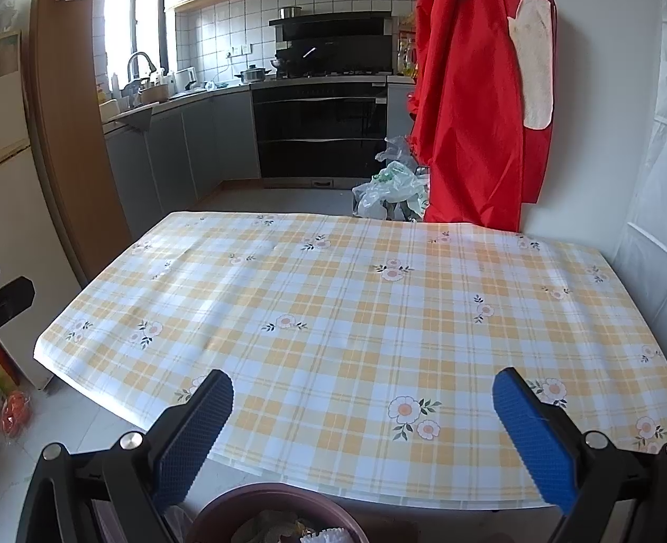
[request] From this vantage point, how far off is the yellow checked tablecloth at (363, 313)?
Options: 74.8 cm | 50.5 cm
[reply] 50.5 cm
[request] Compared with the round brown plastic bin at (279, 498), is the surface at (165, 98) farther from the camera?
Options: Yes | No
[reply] Yes
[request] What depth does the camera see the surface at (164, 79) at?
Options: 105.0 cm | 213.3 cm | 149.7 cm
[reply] 213.3 cm
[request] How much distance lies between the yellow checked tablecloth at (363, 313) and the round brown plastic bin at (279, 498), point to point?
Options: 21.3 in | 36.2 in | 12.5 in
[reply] 12.5 in
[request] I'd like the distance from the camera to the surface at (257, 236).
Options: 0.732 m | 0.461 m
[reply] 0.732 m
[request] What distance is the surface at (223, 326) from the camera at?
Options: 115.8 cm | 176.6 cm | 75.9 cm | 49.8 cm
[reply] 49.8 cm
